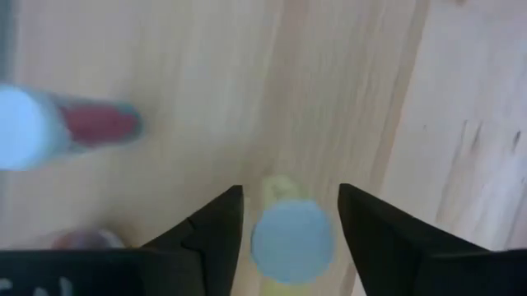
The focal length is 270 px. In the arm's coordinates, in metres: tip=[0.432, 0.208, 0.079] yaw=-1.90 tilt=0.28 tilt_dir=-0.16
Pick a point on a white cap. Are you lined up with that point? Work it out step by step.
White cap: pixel (34, 132)
Going straight down, the gripper lands at: (290, 197)
Error right in the image ≈ -0.080 m
Error up in the image ≈ 0.028 m
Image right, in the arm's axes = (cos(yaw), sin(yaw)) = (cos(-1.90), sin(-1.90)) = (-0.323, -0.946)
Image up, in the arm's axes = (-sin(yaw), cos(yaw)) = (0.946, -0.323)
Move = error right * image right + error up * image up = -0.080 * (-0.323, -0.946) + 0.028 * (0.946, -0.323) = (0.052, 0.067) m
Goal = tip + move = (0.432, 0.208) + (0.052, 0.067) = (0.484, 0.275) m
Length of the move = sqrt(0.052^2 + 0.067^2) = 0.085 m
Lined up (within 0.02 m)? 0.085 >= 0.02, so no
